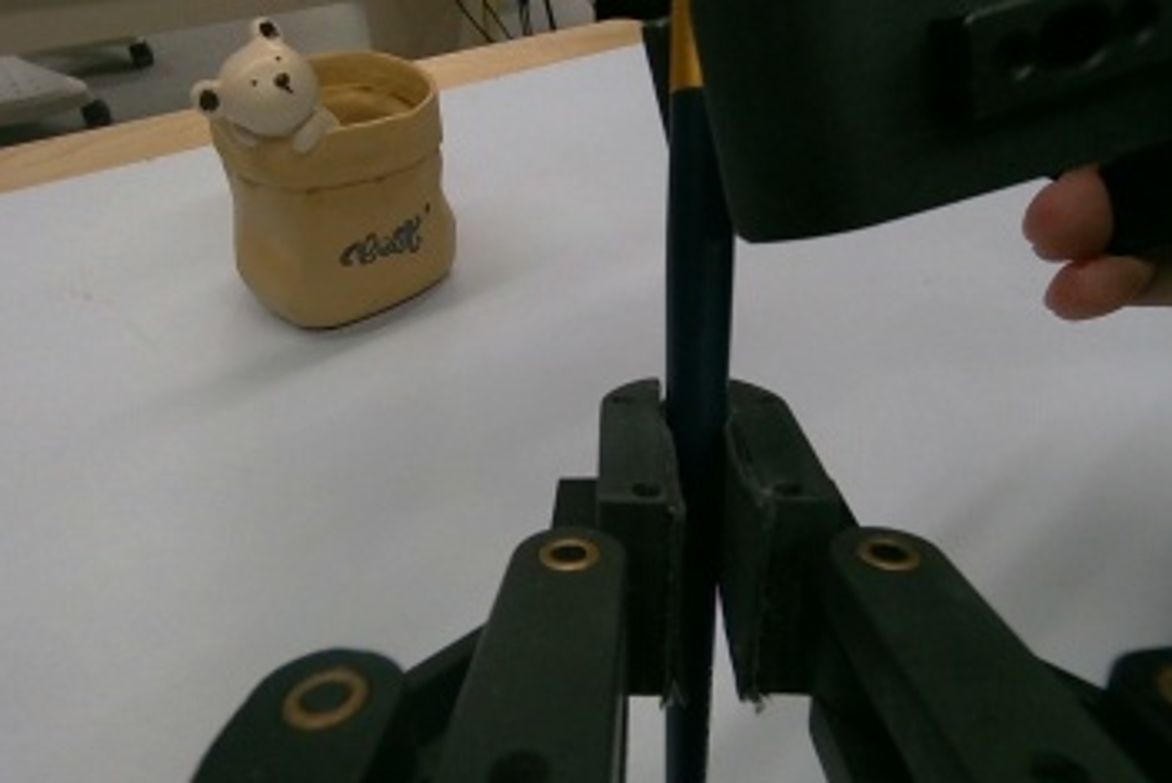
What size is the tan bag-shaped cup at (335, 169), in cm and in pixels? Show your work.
Real size ≈ 9.1 cm
Opposite edges: (304, 57), (375, 314)
Apparent size = √((375 − 304)² + (314 − 57)²) = 267 px
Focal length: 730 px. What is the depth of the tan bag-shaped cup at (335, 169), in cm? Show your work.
Depth = focal length × real size / apparent size = 730 × 9.1 / 267 = 24.9 cm
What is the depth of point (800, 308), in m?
0.305
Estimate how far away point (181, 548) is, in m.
0.209
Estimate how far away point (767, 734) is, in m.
0.182
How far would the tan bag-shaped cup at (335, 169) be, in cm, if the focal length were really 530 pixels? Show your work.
Depth = focal length × real size / apparent size = 530 × 9.1 / 267 = 18.1 cm
